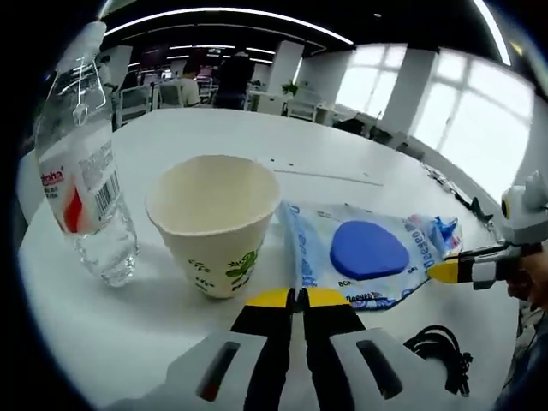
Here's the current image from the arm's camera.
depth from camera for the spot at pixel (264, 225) I'd estimate 8.1 centimeters.
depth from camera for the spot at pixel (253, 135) I'd estimate 41.9 centimeters.
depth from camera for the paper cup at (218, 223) I'd estimate 12.0 centimeters.
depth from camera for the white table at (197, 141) I'd estimate 32.1 centimeters.
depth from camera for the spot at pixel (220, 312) I'd estimate 10.6 centimeters.
